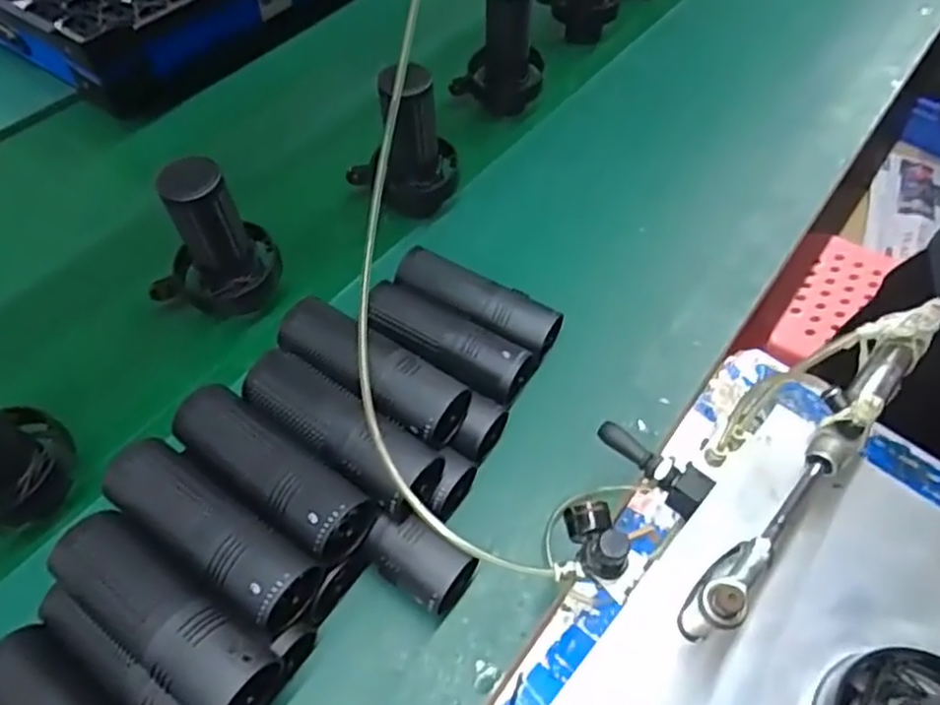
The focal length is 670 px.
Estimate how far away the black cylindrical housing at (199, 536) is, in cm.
46.4
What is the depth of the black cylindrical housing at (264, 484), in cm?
49.1
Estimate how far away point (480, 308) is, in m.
0.63
